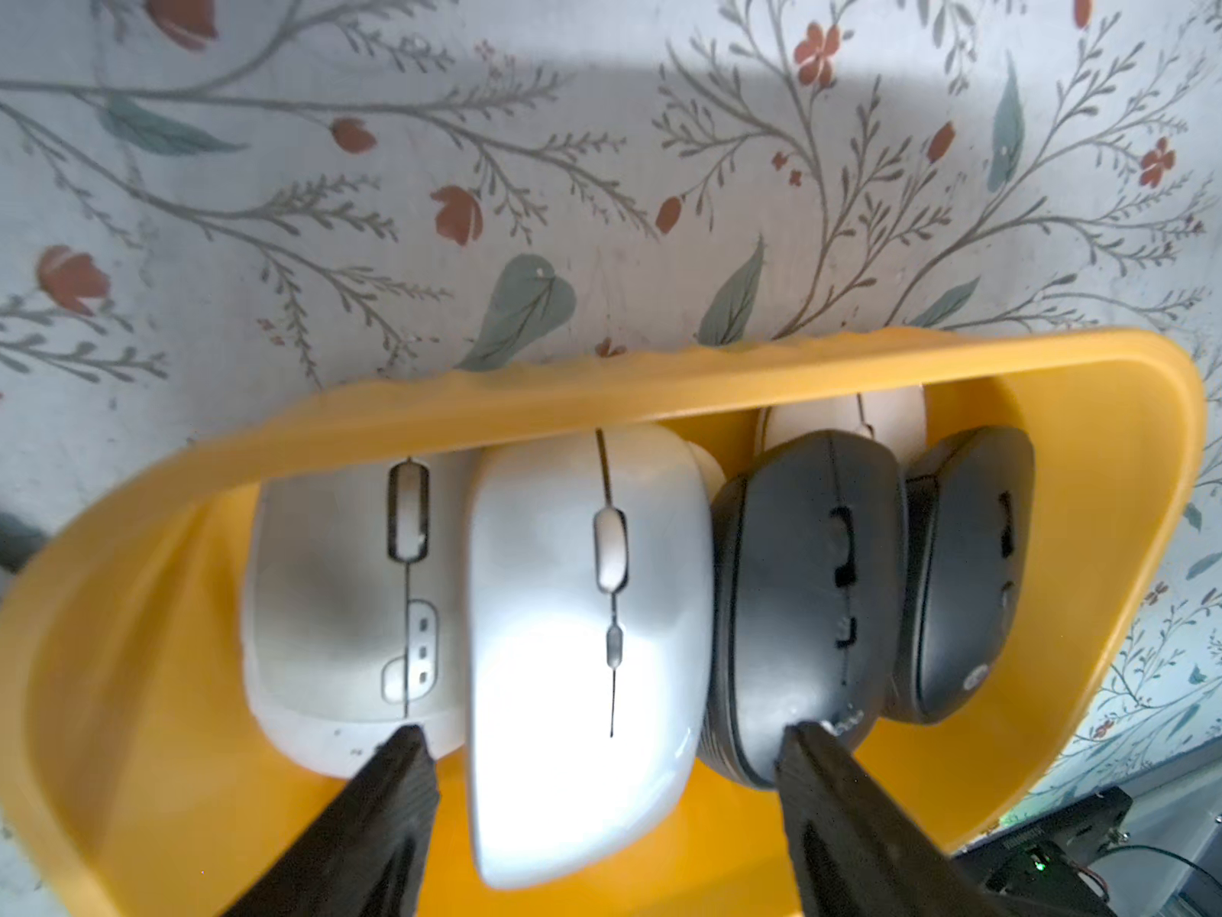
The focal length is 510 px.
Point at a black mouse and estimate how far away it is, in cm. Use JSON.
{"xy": [971, 482], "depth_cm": 13.2}
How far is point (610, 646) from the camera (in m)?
0.097
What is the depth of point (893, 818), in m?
0.070
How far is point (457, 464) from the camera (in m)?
0.109
